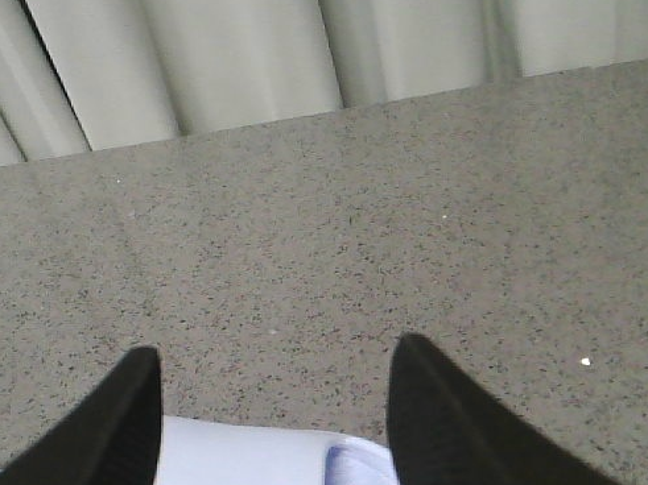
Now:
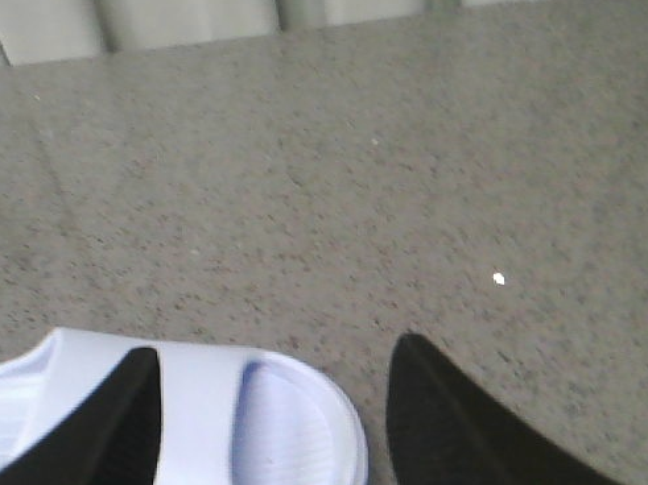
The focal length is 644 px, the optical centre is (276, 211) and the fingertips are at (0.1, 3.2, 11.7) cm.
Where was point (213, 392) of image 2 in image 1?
[297, 476]
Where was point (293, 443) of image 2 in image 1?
out of view
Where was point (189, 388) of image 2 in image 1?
[274, 471]
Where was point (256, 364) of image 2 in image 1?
[338, 448]
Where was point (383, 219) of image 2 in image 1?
[459, 297]
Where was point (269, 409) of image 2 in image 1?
out of view
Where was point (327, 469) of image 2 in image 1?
out of view
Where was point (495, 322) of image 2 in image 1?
[585, 408]
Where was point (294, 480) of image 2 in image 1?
out of view
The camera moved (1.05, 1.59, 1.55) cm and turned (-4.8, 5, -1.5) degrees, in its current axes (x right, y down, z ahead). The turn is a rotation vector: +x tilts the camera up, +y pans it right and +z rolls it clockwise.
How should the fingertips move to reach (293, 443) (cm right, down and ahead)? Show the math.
Same point in image 1: out of view, so can't triangulate
Depth by eye ≈ 25.6 cm
Right of the camera = (x - centre x) × depth / focal length = (293 - 276) × 25.6 / 644 = 0.7 cm
Down from the camera = (y - centre y) × depth / focal length = (443 - 211) × 25.6 / 644 = 9.2 cm
Offset = (right, down, depth) - fingertips = (0.7, 9.2, 25.6) - (0.1, 3.2, 11.7) = (0.6, 6.0, 13.9) cm
Would the fingertips close on that exact spot? no
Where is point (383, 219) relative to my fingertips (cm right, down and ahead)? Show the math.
Same point in image 1: (459, 297)
Lens distortion: small
Without the rotation = (459, 297) rotated by (4.8, -5, 1.5) degrees = (397, 245)
Parallax in y = 245 - 219 = 26 px
Pixels from centre = 245 - 211 = 34 px
Depth = (focal length × move down - pixels from centre × move ahead) / parallax = (644 × 1.59 - 34 × 1.55) / 26 = (1023.96 - 52.7) / 26 = 971.26 / 26 = 37.4 cm
Right of the camera = (x - centre x) × depth / focal length = (383 - 276) × 37.4 / 644 = 6.2 cm
Down from the camera = (y - centre y) × depth / focal length = (219 - 211) × 37.4 / 644 = 0.5 cm
Offset = (right, down, depth) - fingertips = (6.2, 0.5, 37.4) - (0.1, 3.2, 11.7) = (6.1, -2.7, 25.7) cm
Would the fingertips close on that exact spot? no
